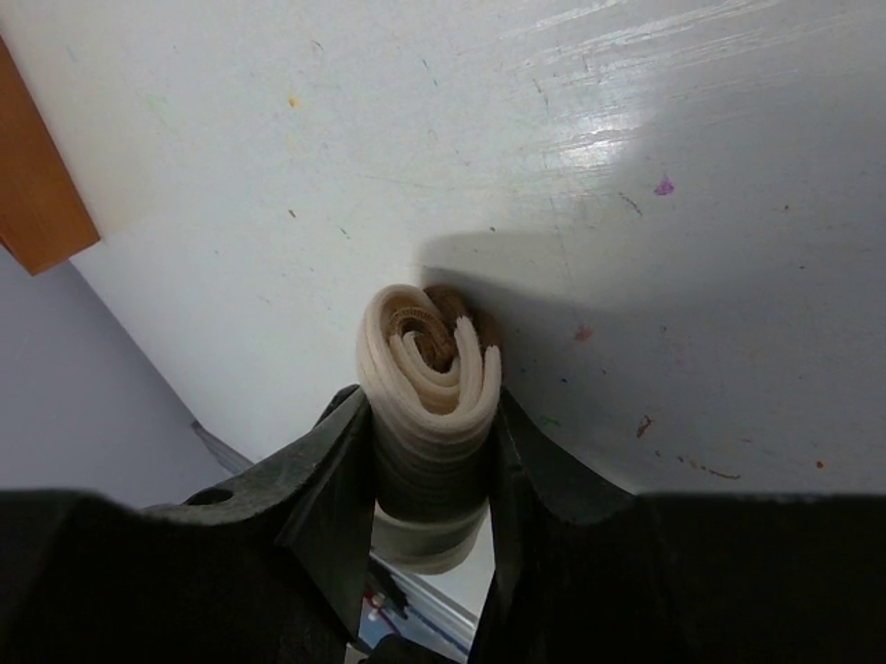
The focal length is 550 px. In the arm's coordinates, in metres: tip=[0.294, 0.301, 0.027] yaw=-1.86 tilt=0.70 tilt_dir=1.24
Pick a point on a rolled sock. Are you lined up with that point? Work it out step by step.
Rolled sock: at (422, 367)
Going straight down, the gripper lands at: (472, 361)
Gap right in the image: about 0.002 m
Gap up in the image: about 0.021 m
Image right, in the arm's axes = (cos(yaw), sin(yaw)) = (cos(-1.86), sin(-1.86)) = (-0.285, -0.958)
Image up, in the arm's axes = (-sin(yaw), cos(yaw)) = (0.958, -0.285)
Move = gap right * image right + gap up * image up = 0.002 * (-0.285, -0.958) + 0.021 * (0.958, -0.285) = (0.020, -0.008) m
Target = tip + move = (0.294, 0.301) + (0.020, -0.008) = (0.314, 0.293) m
Distance to move = sqrt(0.020^2 + (-0.008)^2) = 0.022 m
Lined up (within 0.02 m)? 0.022 >= 0.02, so no
